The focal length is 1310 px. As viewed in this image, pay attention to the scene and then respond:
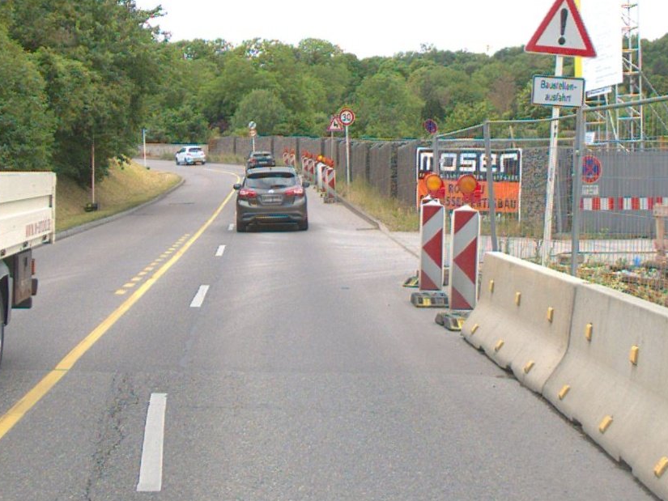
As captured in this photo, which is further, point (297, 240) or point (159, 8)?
point (159, 8)

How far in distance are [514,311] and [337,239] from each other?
55.2 feet

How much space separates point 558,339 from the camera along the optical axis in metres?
10.1

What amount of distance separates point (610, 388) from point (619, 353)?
227 millimetres

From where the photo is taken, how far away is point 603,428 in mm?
8038

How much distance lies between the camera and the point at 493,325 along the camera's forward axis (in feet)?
39.9

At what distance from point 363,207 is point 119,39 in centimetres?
1089

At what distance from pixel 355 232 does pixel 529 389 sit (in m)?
21.1

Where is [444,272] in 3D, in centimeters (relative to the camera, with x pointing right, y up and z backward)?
(135, -25, -1630)

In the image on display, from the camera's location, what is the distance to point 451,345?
40.8 ft

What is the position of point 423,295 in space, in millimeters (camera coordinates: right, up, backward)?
(1094, -518, -16182)

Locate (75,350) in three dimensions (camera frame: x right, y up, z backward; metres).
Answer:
(-2.28, -0.84, -11.49)

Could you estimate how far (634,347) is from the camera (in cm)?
812

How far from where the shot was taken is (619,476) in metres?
7.11

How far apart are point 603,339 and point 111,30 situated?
124ft

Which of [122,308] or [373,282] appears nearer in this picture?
[122,308]

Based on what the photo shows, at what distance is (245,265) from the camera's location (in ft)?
71.7

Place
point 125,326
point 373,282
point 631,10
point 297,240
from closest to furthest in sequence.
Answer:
1. point 125,326
2. point 373,282
3. point 297,240
4. point 631,10

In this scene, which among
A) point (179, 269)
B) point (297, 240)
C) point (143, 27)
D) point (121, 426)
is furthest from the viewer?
point (143, 27)

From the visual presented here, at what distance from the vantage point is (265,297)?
1667 cm

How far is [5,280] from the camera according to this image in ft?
31.2

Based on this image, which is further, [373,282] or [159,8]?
[159,8]

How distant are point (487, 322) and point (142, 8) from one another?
3770 centimetres
